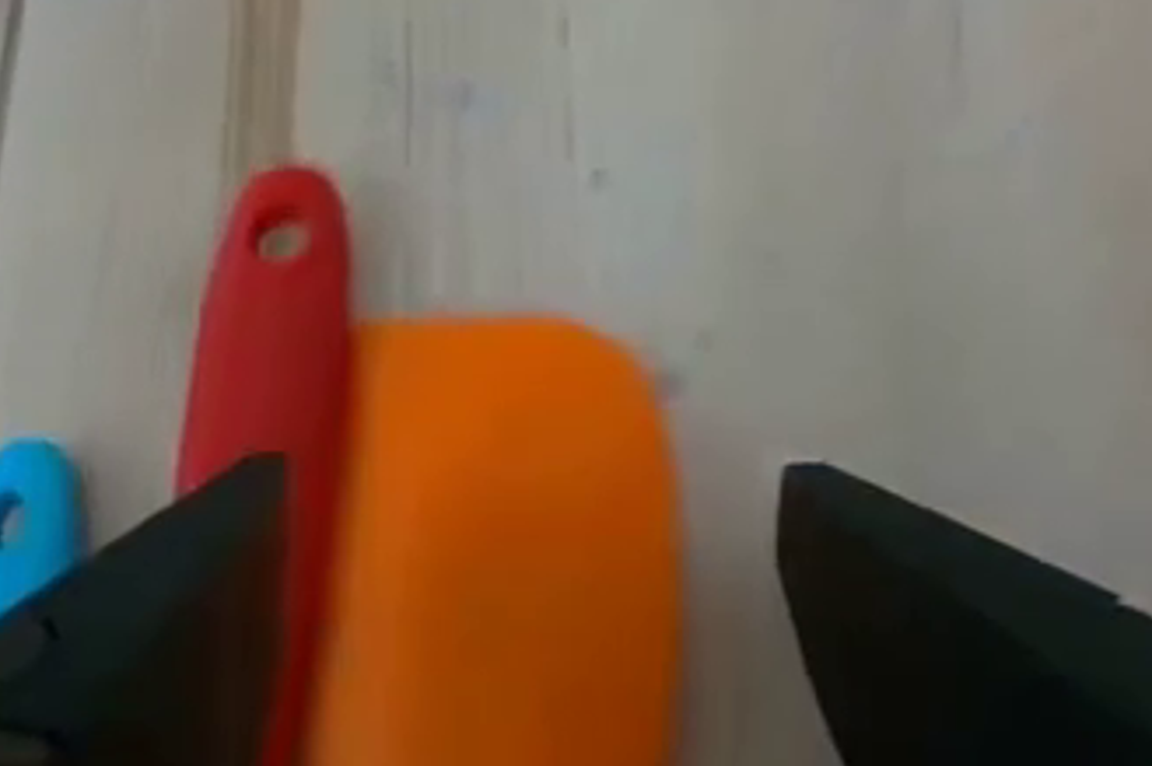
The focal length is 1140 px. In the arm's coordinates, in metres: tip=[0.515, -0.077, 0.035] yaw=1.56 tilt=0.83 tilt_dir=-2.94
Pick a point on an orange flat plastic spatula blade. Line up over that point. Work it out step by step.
Orange flat plastic spatula blade: pixel (488, 585)
Where the gripper would land: (549, 526)
Error right in the picture ~ -0.006 m
Error up in the picture ~ -0.006 m
Picture right, in the arm's axes = (cos(yaw), sin(yaw)) = (cos(1.56), sin(1.56)) = (0.011, 1.000)
Picture up, in the arm's axes = (-sin(yaw), cos(yaw)) = (-1.000, 0.011)
Move = error right * picture right + error up * picture up = -0.006 * (0.011, 1.000) + (-0.006) * (-1.000, 0.011) = (0.006, -0.006) m
New position = tip + move = (0.515, -0.077) + (0.006, -0.006) = (0.521, -0.083) m
Distance to move = sqrt(0.006**2 + (-0.006)**2) = 0.008 m
Already lined up (within 0.02 m)? 0.008 < 0.02, so yes
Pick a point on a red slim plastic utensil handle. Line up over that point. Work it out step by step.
Red slim plastic utensil handle: pixel (257, 424)
Where the gripper would land: (549, 526)
Error right in the picture ~ -0.031 m
Error up in the picture ~ 0.013 m
Picture right, in the arm's axes = (cos(yaw), sin(yaw)) = (cos(1.56), sin(1.56)) = (0.011, 1.000)
Picture up, in the arm's axes = (-sin(yaw), cos(yaw)) = (-1.000, 0.011)
Move = error right * picture right + error up * picture up = -0.031 * (0.011, 1.000) + 0.013 * (-1.000, 0.011) = (-0.013, -0.031) m
New position = tip + move = (0.515, -0.077) + (-0.013, -0.031) = (0.502, -0.108) m
Distance to move = sqrt((-0.013)**2 + (-0.031)**2) = 0.034 m
Already lined up (within 0.02 m)? 0.034 >= 0.02, so no
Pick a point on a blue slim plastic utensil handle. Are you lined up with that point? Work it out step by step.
Blue slim plastic utensil handle: pixel (5, 536)
Where the gripper would land: (549, 526)
Error right in the picture ~ -0.066 m
Error up in the picture ~ 0.004 m
Picture right, in the arm's axes = (cos(yaw), sin(yaw)) = (cos(1.56), sin(1.56)) = (0.011, 1.000)
Picture up, in the arm's axes = (-sin(yaw), cos(yaw)) = (-1.000, 0.011)
Move = error right * picture right + error up * picture up = -0.066 * (0.011, 1.000) + 0.004 * (-1.000, 0.011) = (-0.005, -0.066) m
New position = tip + move = (0.515, -0.077) + (-0.005, -0.066) = (0.510, -0.143) m
Distance to move = sqrt((-0.005)**2 + (-0.066)**2) = 0.066 m
Lined up (within 0.02 m)? 0.066 >= 0.02, so no
